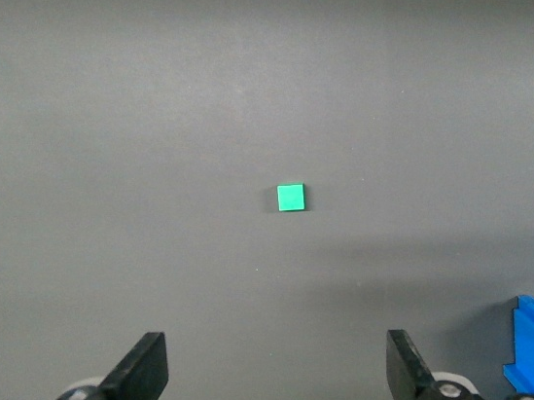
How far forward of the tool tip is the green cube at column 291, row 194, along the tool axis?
Something like 38.6 cm.
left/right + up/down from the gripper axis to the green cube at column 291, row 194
It's 0.5 cm left and 5.6 cm up in the gripper's frame.
